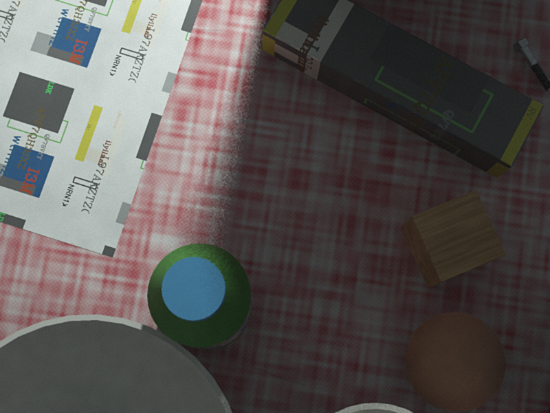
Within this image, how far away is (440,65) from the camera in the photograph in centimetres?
52.8

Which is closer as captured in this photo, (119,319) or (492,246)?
(119,319)

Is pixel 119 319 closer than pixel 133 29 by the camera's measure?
Yes

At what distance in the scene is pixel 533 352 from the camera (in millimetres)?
533

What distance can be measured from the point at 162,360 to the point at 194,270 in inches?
4.09

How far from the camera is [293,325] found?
534mm

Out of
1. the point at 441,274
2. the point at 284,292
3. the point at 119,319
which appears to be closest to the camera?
the point at 119,319

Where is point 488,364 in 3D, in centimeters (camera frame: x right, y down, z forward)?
(11.7, 8.6, 47.8)

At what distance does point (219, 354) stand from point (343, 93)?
18.2cm

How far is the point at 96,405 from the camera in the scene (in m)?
0.519

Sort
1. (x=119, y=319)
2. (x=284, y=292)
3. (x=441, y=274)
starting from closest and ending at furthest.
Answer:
1. (x=119, y=319)
2. (x=441, y=274)
3. (x=284, y=292)

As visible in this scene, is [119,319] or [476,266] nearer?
[119,319]

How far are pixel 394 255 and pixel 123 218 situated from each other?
170 mm

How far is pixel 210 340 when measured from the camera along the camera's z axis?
1.450 feet

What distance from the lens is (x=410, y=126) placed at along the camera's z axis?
54.8 centimetres

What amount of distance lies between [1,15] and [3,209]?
128mm

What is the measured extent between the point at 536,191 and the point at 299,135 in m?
0.154

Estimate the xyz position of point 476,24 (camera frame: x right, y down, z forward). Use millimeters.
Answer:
(132, -119, 570)

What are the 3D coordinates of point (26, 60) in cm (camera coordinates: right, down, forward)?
(-16.0, -9.3, 56.0)

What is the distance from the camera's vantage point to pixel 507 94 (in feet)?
1.724

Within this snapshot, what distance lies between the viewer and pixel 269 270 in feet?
1.769

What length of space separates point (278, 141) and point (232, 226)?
0.202 ft

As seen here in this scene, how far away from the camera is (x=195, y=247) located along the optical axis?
1.476ft
